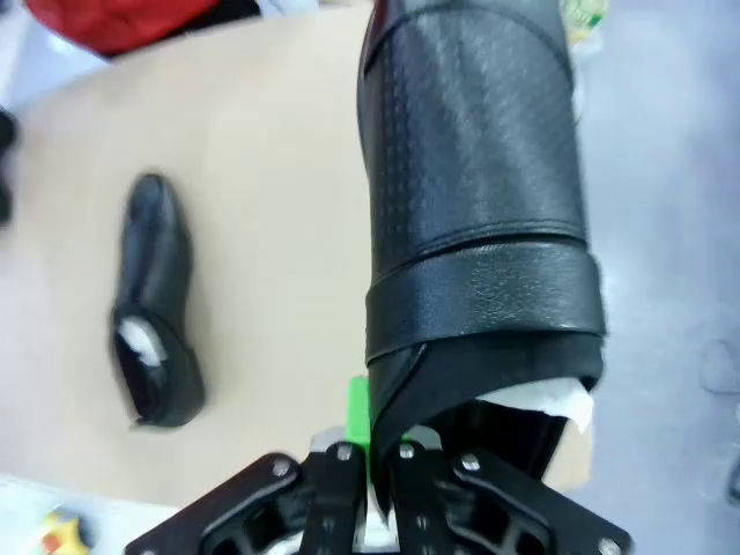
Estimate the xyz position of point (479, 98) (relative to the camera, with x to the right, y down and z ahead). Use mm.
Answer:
(29, -50, 103)

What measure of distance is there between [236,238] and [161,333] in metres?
0.133

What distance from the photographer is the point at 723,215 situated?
1.277 meters

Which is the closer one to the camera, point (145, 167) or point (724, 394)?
point (145, 167)

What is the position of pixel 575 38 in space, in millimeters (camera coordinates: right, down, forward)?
(710, -857, 1163)

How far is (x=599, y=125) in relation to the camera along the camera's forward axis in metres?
1.311

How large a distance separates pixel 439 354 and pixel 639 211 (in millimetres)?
1562

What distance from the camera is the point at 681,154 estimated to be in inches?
50.95

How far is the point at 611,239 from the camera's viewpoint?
1.295m

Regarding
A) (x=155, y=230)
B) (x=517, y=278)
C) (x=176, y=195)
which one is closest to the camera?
(x=517, y=278)

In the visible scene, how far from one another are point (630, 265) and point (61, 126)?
1.595 meters

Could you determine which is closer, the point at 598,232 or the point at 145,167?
the point at 145,167

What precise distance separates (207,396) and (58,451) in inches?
10.67

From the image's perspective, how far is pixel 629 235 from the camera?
129.3 cm

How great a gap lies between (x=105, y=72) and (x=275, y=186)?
1.044 feet

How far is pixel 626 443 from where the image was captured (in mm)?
1262

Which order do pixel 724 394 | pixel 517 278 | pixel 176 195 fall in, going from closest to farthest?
pixel 517 278 < pixel 176 195 < pixel 724 394

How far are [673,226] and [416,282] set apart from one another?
1.650m

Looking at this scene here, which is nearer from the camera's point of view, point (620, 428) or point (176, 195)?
point (176, 195)

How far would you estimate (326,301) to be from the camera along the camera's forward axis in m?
0.422

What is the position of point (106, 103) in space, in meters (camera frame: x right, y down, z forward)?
(-0.343, -0.236, 0.435)

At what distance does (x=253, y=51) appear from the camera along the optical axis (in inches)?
16.90

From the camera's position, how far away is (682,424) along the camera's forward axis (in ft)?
4.113
